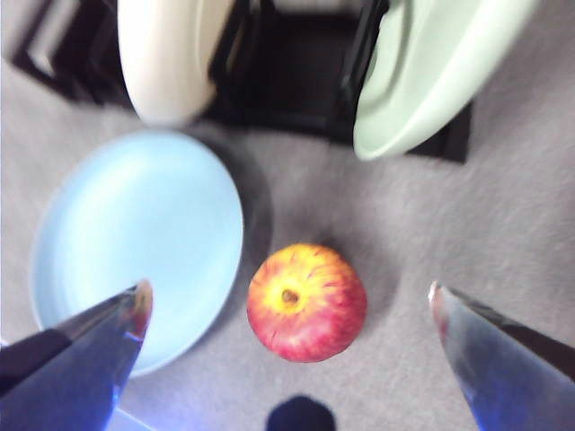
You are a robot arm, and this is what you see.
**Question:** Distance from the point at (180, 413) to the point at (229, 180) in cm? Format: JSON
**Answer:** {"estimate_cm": 17.7}

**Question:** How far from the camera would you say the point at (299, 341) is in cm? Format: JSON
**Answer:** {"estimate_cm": 22.4}

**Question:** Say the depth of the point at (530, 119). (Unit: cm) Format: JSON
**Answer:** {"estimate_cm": 27.9}

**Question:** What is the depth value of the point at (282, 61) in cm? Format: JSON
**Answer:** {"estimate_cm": 35.8}

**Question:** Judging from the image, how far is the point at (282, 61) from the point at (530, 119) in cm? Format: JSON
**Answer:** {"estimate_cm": 20.2}

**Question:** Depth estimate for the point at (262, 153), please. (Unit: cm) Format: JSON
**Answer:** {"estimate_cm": 34.3}

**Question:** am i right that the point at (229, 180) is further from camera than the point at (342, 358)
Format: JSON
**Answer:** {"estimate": true}

